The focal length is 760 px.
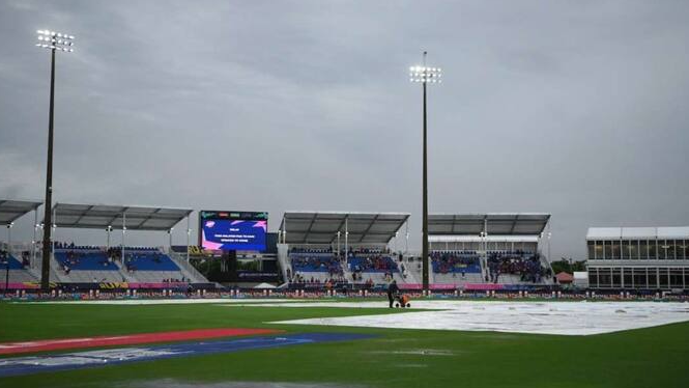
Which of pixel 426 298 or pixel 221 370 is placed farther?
pixel 426 298

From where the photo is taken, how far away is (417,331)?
884 inches

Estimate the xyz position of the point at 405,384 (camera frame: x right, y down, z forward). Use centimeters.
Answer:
(92, 285, 1140)

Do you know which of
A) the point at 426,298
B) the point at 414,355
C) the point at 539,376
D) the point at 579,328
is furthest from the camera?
the point at 426,298

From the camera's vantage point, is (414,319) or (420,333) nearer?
(420,333)

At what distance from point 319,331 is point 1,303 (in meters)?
31.2

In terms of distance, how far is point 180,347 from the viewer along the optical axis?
17625mm

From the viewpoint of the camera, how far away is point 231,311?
119ft

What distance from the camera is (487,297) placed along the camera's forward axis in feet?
227

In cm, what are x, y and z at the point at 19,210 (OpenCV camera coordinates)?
(-3346, 166, 7846)

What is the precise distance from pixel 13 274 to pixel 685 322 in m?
62.2

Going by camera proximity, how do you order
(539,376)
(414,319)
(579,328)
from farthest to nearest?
(414,319) > (579,328) > (539,376)

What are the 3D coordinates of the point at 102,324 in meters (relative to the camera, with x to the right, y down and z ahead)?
(-8.33, 4.47, 26.16)

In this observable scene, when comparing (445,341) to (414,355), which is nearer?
(414,355)

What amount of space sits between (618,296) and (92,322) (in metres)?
51.3

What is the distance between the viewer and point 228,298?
64.2m

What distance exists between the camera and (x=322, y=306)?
43706 mm

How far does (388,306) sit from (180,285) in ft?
114

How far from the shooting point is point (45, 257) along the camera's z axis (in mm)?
56183

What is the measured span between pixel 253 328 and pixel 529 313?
590 inches

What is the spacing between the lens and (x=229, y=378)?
12.1m

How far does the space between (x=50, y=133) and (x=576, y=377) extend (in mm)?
51413

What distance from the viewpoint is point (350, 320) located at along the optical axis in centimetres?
2845
